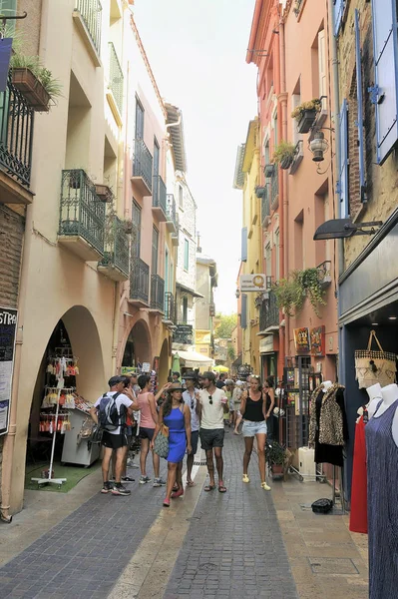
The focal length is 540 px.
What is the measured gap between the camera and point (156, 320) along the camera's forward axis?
18578 mm

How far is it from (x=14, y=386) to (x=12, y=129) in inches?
125

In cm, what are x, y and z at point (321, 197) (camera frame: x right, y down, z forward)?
(248, -207, 1098)

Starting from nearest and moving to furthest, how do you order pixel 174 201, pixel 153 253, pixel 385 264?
pixel 385 264 → pixel 153 253 → pixel 174 201

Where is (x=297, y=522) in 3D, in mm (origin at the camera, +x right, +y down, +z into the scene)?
(1235, 2787, 6781)

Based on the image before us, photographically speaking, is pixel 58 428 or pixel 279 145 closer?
pixel 58 428

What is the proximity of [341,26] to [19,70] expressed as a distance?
4.79 meters

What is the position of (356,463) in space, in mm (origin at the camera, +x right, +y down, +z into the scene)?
(1301, 1354, 4477)

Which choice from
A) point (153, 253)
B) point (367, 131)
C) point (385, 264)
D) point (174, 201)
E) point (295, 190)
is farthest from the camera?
point (174, 201)

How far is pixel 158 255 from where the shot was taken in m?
18.9

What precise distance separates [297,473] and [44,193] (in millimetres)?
6272

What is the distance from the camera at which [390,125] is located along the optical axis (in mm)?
4637

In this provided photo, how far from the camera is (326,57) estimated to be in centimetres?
989

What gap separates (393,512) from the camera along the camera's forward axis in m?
2.93

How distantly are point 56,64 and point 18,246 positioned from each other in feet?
10.3

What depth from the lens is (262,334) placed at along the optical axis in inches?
744

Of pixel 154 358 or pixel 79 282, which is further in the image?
pixel 154 358

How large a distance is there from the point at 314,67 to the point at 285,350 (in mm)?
6821

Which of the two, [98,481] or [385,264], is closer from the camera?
[385,264]

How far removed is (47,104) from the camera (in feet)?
22.5

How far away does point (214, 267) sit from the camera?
4759 cm

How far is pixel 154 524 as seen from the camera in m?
6.66

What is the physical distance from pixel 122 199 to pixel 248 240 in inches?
614
